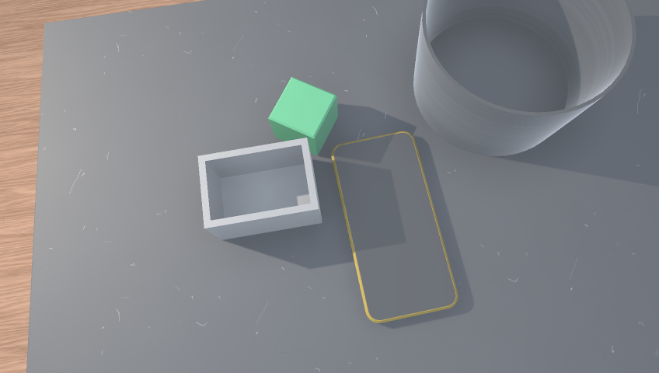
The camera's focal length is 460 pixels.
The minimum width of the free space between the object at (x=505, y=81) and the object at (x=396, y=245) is 0.018 meters.
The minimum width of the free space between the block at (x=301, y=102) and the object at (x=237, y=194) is 0.004 meters.
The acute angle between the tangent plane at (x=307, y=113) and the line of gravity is 90°.
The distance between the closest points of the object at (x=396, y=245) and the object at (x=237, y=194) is 0.016 meters.
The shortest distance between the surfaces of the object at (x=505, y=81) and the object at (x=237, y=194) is 0.095 meters.
